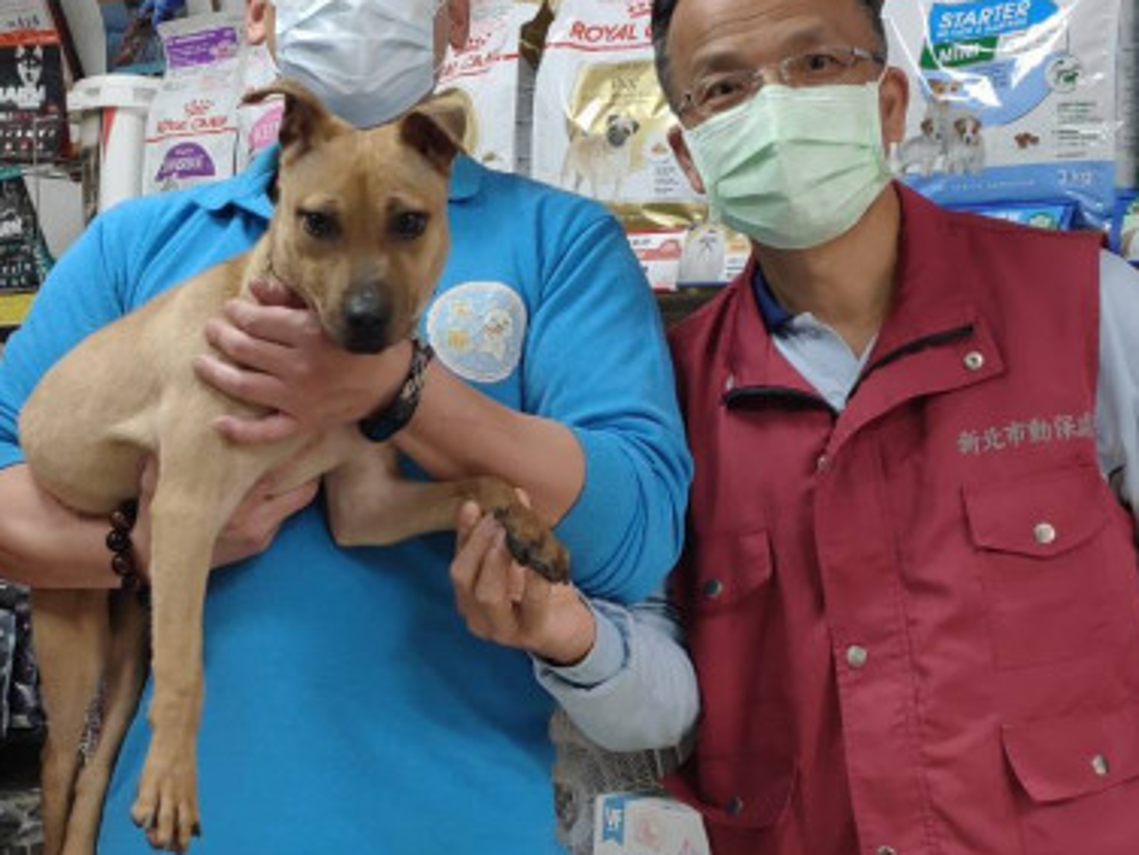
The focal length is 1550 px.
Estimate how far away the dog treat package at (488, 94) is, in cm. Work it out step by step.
Edge pixels: (503, 0), (478, 161)
Real size ≈ 26.4 cm
Size in pixels = √((503 − 478)² + (161 − 0)²) = 163 px
Distance from the camera = focal length × real size / size in pixels = 1550 × 26.4 / 163 = 251.0 cm
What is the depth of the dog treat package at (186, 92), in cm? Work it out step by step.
Edge pixels: (199, 16), (187, 186)
Real size ≈ 34.4 cm
Size in pixels = √((199 − 187)² + (186 − 16)²) = 170 px
Distance from the camera = focal length × real size / size in pixels = 1550 × 34.4 / 170 = 313.6 cm
